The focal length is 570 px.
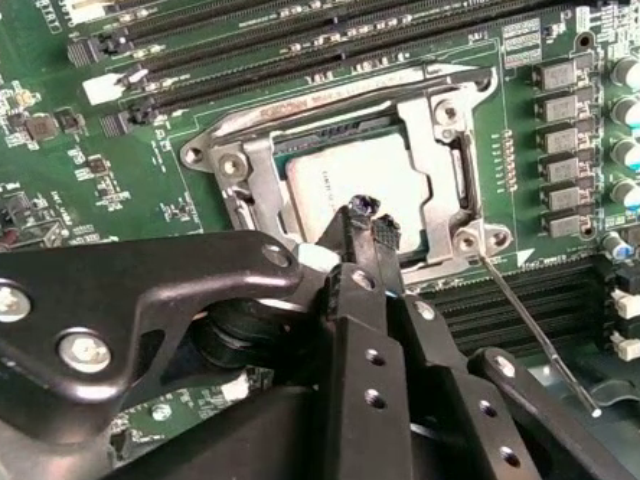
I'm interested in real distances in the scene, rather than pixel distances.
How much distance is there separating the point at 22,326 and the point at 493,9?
154 mm

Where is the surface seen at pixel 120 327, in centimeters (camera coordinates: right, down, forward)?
(-2.8, 1.2, 7.8)

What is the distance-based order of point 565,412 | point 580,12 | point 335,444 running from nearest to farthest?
point 335,444, point 565,412, point 580,12

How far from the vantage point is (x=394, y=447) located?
76 mm

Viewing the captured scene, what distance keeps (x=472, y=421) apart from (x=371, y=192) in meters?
0.109

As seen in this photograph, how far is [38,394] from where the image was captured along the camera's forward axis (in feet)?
0.217

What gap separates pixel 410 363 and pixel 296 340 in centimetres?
2.3

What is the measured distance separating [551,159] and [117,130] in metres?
0.138

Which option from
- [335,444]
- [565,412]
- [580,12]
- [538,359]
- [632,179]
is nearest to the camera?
[335,444]

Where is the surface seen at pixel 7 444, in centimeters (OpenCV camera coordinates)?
(-3.8, 2.5, 6.7)

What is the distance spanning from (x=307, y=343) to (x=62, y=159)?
0.398 feet

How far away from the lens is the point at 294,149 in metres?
0.184

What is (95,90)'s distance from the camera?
160 millimetres

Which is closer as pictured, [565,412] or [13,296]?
[13,296]

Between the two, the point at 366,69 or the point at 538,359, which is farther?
the point at 538,359

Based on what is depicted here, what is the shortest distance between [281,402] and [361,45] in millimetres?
122

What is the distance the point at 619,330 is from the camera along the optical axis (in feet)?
0.677

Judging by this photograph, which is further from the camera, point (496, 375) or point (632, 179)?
point (632, 179)

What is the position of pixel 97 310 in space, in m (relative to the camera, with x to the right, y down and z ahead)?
(-0.031, 0.010, 0.079)

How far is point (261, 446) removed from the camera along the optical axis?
75 mm

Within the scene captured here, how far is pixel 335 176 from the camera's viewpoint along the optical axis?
18.5 cm

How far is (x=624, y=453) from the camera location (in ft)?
0.633

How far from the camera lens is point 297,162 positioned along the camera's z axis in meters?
0.182
